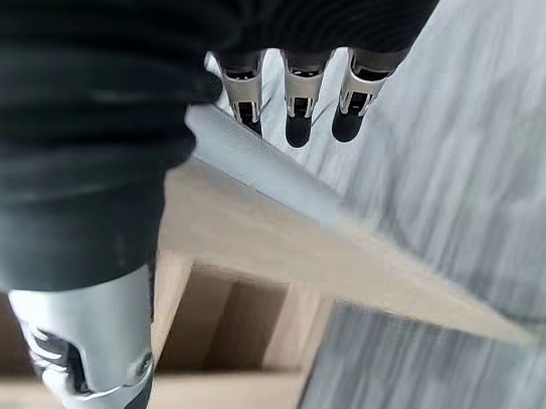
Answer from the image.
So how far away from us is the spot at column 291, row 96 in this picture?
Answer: 0.145 m
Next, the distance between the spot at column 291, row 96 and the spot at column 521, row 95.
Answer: 0.809 m
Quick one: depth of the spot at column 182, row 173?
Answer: 0.098 m
